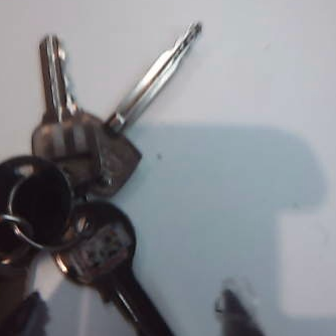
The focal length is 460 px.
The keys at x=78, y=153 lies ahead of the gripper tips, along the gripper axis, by 4.3 cm.
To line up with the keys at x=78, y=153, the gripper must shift left.
